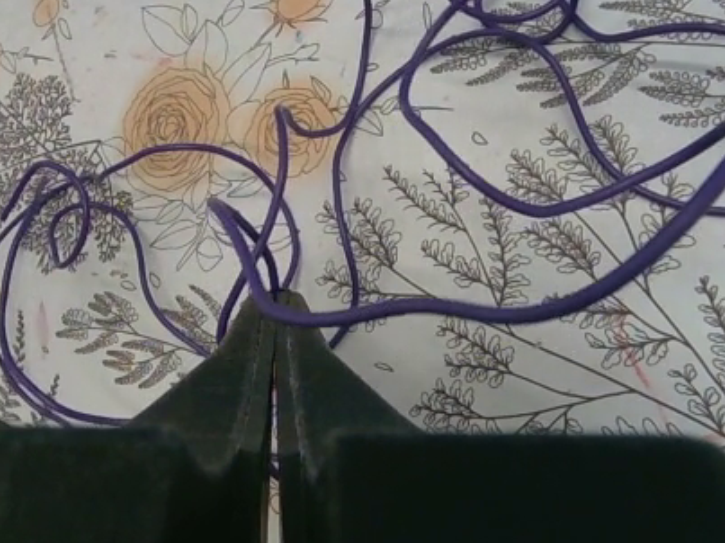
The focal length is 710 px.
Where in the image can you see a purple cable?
(463, 308)

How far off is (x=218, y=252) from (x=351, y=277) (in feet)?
0.138

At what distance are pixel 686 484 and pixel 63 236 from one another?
22.1 cm

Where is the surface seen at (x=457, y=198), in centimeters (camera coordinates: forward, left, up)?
(17.5, -2.3, 1.8)

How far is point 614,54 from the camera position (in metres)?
0.163

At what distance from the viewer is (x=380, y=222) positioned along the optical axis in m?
0.182

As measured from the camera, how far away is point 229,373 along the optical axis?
98mm

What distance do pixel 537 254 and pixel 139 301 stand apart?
0.116 m

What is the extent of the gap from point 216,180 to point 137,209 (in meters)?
0.030

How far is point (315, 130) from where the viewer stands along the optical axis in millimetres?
191

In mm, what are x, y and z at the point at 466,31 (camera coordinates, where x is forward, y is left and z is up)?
(176, -26, 60)

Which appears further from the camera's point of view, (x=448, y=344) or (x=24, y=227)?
(x=24, y=227)

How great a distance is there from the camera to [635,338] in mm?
158

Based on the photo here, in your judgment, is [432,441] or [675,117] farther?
[675,117]

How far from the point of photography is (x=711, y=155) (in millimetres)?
154

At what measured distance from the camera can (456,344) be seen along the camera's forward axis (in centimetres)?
17.2

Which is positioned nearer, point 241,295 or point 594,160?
point 594,160

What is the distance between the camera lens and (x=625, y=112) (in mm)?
162
